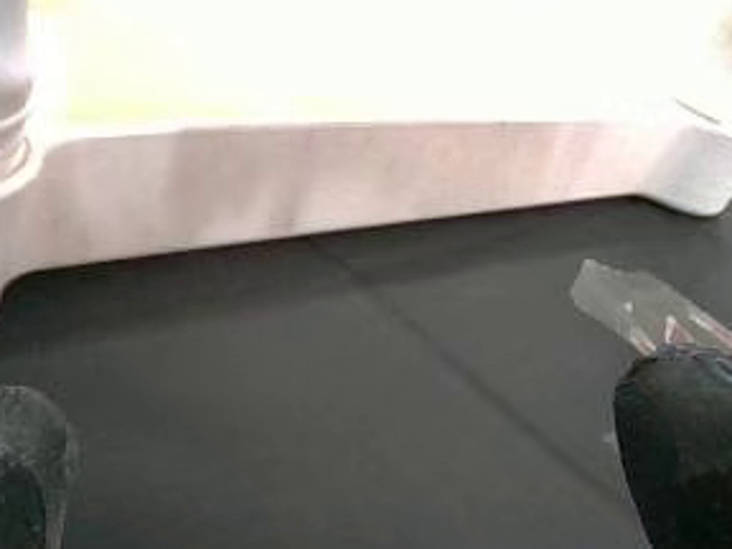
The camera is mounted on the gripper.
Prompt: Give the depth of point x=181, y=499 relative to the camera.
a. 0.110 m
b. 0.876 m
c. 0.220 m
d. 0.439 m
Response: c

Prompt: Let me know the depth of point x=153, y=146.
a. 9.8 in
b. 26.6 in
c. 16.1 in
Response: a

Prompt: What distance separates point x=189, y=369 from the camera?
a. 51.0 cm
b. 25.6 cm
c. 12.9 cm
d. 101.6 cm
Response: b

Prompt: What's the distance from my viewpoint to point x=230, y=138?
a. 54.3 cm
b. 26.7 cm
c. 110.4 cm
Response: b

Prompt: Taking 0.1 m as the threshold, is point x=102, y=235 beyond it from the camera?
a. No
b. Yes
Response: b

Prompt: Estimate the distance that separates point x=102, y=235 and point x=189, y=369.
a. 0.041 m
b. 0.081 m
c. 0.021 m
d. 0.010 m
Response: a

